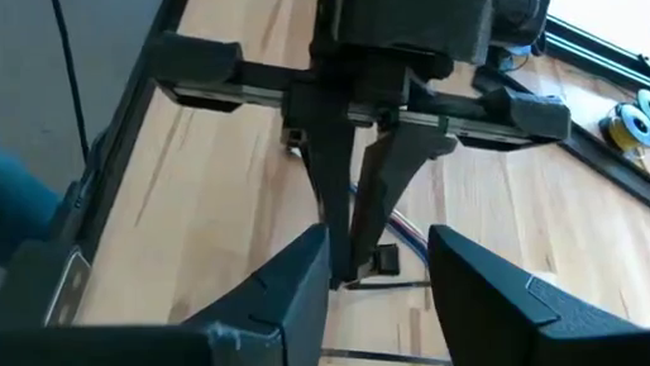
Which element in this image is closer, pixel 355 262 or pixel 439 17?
pixel 439 17

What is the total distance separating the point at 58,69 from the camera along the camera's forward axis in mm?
1129

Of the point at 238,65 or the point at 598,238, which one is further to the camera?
the point at 598,238

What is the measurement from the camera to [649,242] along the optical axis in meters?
0.477

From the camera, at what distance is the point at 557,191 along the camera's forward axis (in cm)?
45.5

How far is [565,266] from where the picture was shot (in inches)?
16.07

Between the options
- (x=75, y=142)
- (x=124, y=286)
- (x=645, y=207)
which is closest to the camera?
(x=124, y=286)

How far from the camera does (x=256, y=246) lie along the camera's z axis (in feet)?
1.004

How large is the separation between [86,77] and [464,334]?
1306 mm

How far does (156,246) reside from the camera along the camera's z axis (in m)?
0.282

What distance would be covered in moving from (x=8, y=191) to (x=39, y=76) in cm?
72.4

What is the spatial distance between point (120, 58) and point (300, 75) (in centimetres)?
122.8

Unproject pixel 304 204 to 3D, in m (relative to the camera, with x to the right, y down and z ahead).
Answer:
(-0.016, 0.017, 0.335)

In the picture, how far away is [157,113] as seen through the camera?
325mm

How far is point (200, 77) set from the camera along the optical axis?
0.159 m

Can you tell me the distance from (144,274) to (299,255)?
0.224 m

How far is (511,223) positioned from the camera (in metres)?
0.407

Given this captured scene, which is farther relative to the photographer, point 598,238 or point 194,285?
point 598,238

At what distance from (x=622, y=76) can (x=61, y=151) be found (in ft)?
3.935

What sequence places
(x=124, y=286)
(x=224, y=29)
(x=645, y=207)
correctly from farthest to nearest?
(x=645, y=207)
(x=224, y=29)
(x=124, y=286)

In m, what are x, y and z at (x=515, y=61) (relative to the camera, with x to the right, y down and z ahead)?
(0.260, -0.166, 0.540)

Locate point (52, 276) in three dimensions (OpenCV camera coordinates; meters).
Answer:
(-0.134, 0.046, 0.208)

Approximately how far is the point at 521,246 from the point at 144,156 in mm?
351
